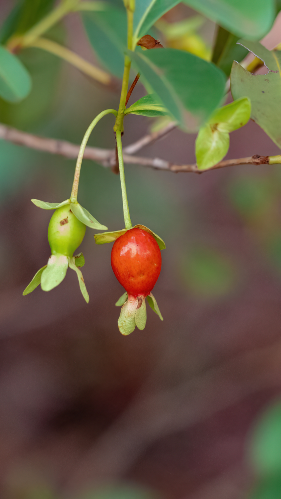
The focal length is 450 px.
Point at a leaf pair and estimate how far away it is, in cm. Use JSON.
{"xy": [75, 211], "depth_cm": 11.5}
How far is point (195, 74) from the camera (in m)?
0.095
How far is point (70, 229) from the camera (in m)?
0.116
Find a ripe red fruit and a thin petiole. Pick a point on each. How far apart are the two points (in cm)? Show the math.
Ripe red fruit: pixel (136, 261), depth ≈ 11.4 cm
Thin petiole: pixel (82, 150), depth ≈ 11.7 cm
Gap in the image plane ≈ 3.2 cm
Depth gap = 11.7 − 11.4 = 0.3 cm
Total distance = √(gap in the image plane² + depth gap²) = √(3.2² + 0.3²) = 3.2 cm
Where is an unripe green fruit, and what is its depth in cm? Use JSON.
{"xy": [65, 231], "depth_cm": 11.6}
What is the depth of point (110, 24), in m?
0.150
